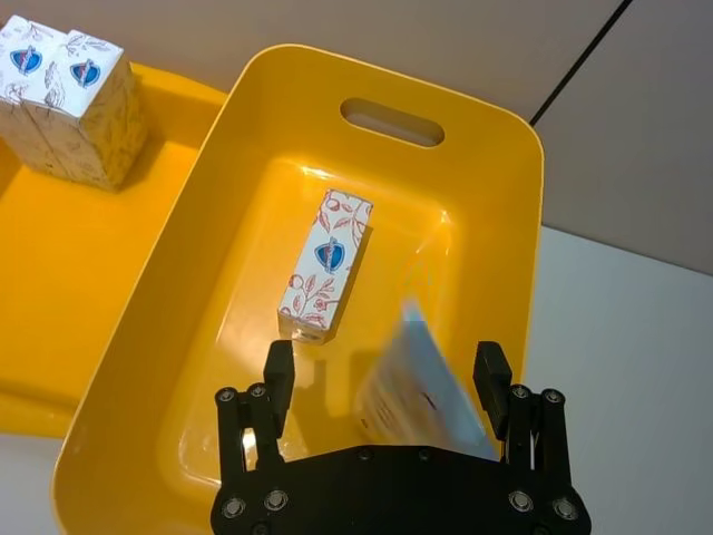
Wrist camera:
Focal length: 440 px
Question: I want the one farther from the camera, the spot at (536, 293) or the spot at (301, 495). Answer in JSON.
Answer: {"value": "spot at (536, 293)"}

Question: Which is at less depth: the deep yellow bin at (507, 167) or the blurred tube at (429, 385)? Answer in JSON.
Answer: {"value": "blurred tube"}

Question: Quick check: how far is the spot at (206, 264) from the blurred tube at (429, 385) (cm)? Answer in JSON.
Answer: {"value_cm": 20.0}

Question: From this vantage point, how far off is the spot at (251, 202) (cm)? Answer in JSON.
Answer: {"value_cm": 36.4}

Question: What is the depth value of the spot at (47, 273) (cm)? Answer in JSON.
Answer: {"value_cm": 32.6}

Question: Is the spot at (457, 372) in excess of 75 cm from the lens? Answer in JSON.
Answer: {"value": false}

Question: Tell me the distance from the viewpoint to the spot at (47, 356). (in cm) Answer in JSON.
Answer: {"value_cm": 30.8}

Question: Depth estimate for the spot at (206, 264), please. (in cm) Answer in JSON.
Answer: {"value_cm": 30.5}

